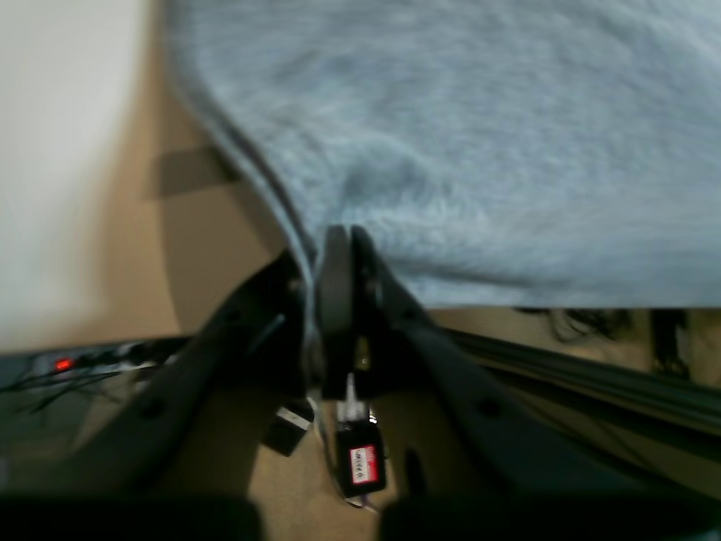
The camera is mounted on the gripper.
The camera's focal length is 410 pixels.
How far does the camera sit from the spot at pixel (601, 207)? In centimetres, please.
20

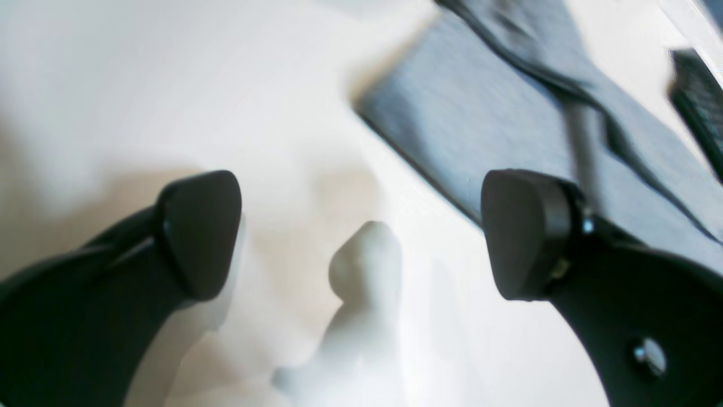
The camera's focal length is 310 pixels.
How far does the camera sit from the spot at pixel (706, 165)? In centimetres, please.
32

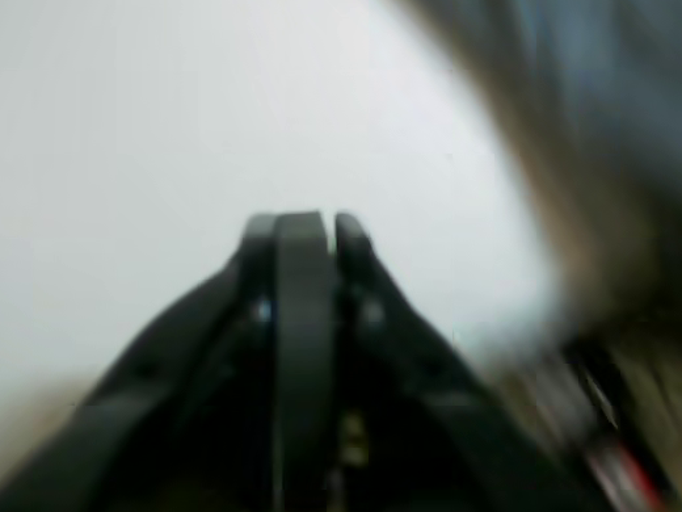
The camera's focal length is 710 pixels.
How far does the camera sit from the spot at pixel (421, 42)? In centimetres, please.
19

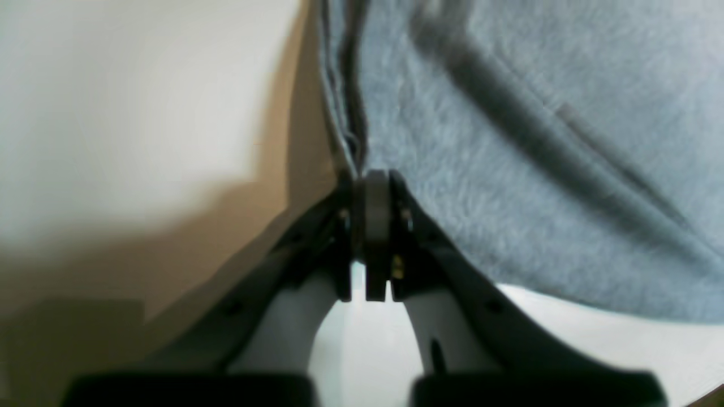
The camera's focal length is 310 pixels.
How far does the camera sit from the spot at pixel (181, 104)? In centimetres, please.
12

